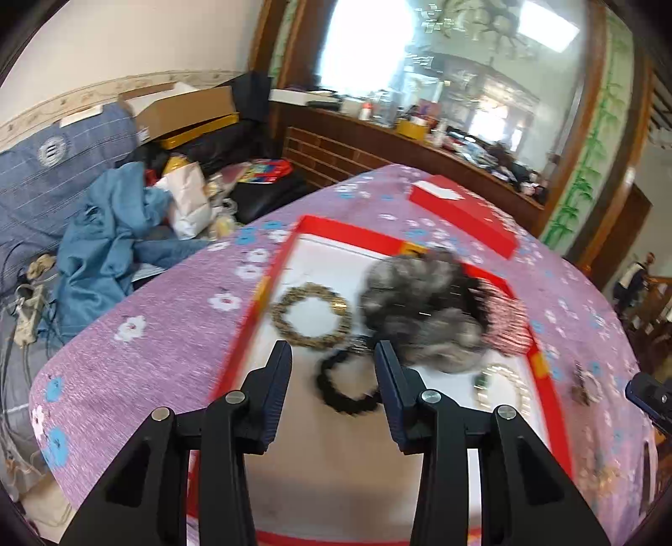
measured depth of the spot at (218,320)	17.3 centimetres
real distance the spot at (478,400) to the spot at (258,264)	22.0 centimetres
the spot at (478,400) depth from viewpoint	16.3 centimetres
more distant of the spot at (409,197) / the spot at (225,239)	the spot at (409,197)
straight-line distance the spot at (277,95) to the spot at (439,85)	70.4 centimetres
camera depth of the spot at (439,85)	76.6 centimetres
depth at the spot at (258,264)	22.7 centimetres
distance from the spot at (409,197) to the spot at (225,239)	36.2 centimetres
